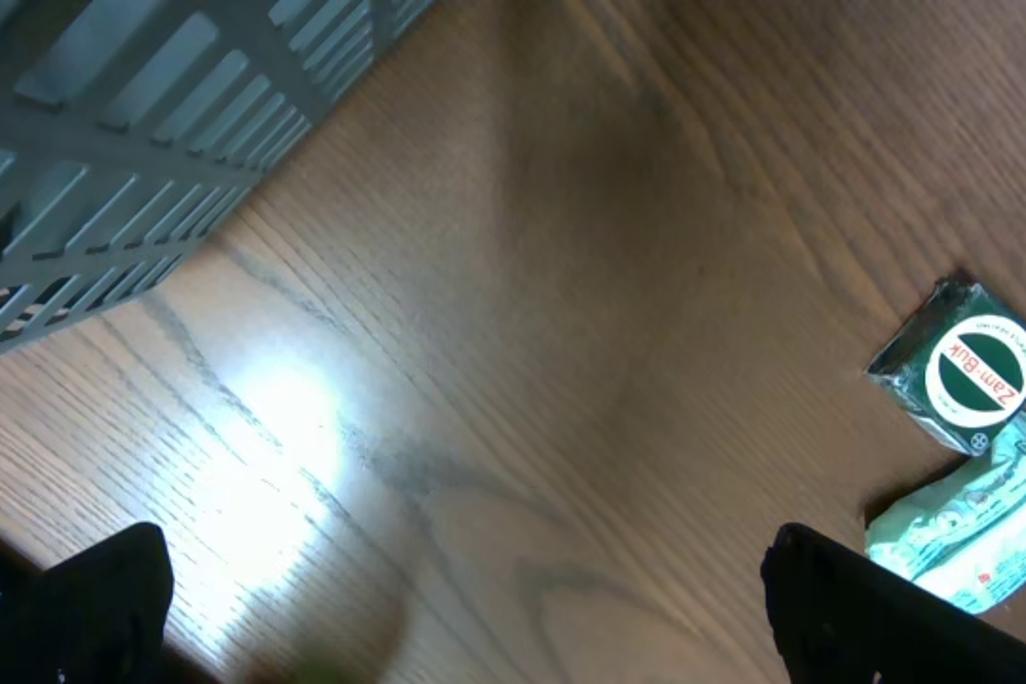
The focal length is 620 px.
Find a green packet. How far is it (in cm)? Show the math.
Pixel: (962, 367)
Opposite edges: (916, 419), (1009, 313)
Apparent size = √((1009 - 916)² + (419 - 313)²) = 141 px
Physical size ≈ 6.5 cm
Distance from the camera = focal length × physical size / apparent size = 620 × 6.5 / 141 = 28.6 cm
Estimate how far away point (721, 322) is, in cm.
31.4
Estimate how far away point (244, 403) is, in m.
0.310
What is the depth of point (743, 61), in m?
0.295
